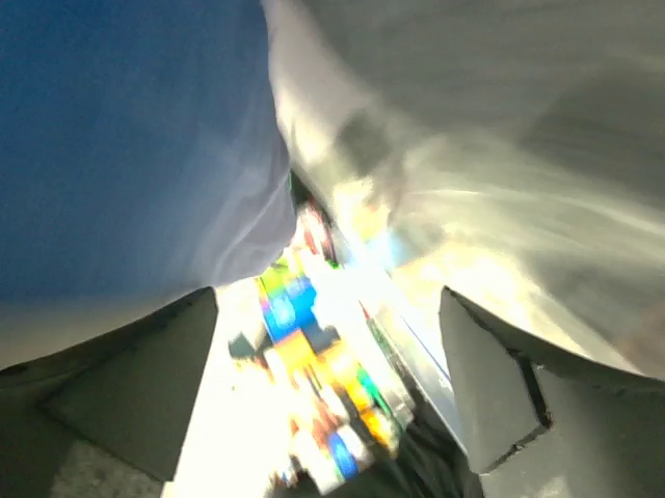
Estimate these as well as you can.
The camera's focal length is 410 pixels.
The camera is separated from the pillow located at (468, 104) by 117 mm.
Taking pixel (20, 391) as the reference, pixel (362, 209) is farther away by 303 mm.
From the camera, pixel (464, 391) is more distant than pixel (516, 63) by 29 mm.
